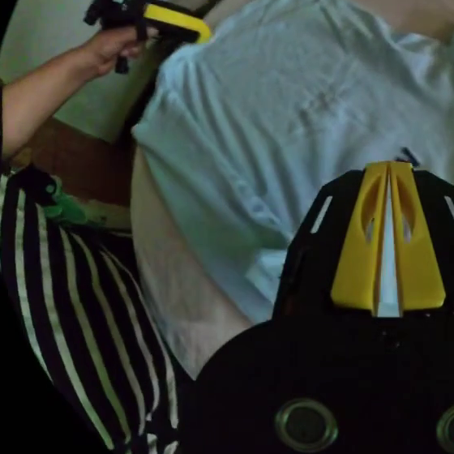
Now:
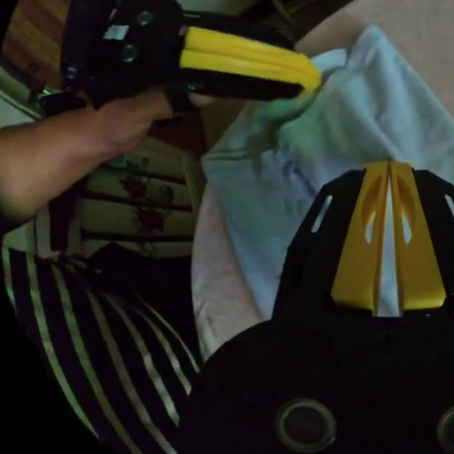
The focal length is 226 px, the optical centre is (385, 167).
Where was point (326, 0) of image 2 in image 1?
hidden
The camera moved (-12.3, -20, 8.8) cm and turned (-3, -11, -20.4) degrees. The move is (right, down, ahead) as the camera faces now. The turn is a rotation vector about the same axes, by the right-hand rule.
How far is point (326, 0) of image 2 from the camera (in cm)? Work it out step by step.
Same point in image 1: hidden, so can't triangulate
Depth by eye ≈ 118.3 cm
